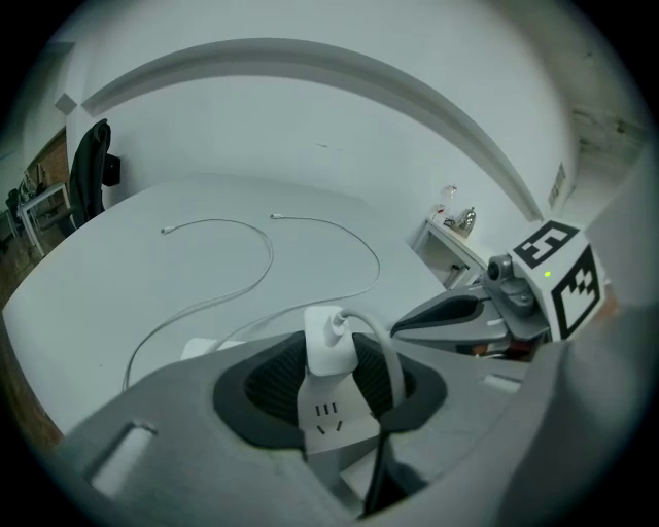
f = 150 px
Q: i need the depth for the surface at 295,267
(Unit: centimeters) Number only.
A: 25.7
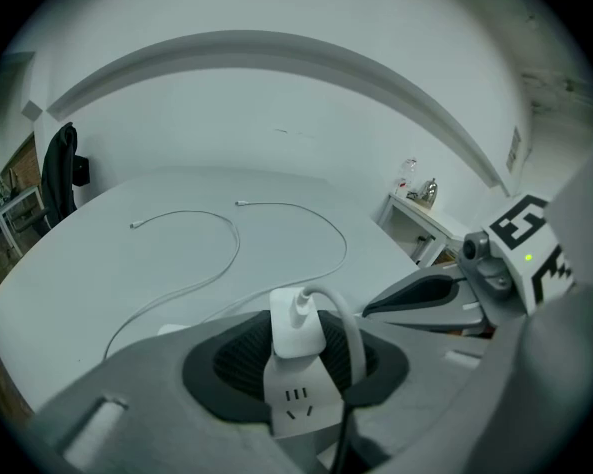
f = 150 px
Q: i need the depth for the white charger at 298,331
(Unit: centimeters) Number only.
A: 9.8
